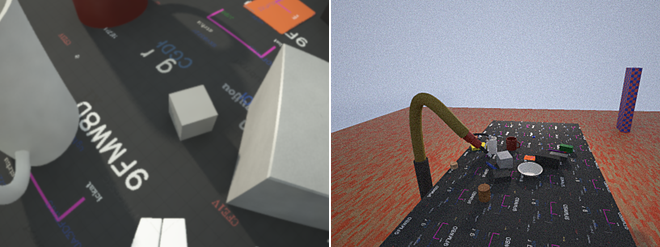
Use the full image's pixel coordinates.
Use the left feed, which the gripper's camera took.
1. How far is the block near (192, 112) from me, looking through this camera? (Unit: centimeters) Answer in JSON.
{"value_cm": 14.7}
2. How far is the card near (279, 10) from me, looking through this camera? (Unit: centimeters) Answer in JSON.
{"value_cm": 23.1}
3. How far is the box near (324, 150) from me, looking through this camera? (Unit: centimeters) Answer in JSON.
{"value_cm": 8.6}
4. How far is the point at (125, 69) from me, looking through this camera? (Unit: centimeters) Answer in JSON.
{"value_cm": 19.2}
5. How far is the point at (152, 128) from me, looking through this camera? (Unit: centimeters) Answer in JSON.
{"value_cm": 16.8}
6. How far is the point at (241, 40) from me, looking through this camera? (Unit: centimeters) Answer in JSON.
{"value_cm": 20.8}
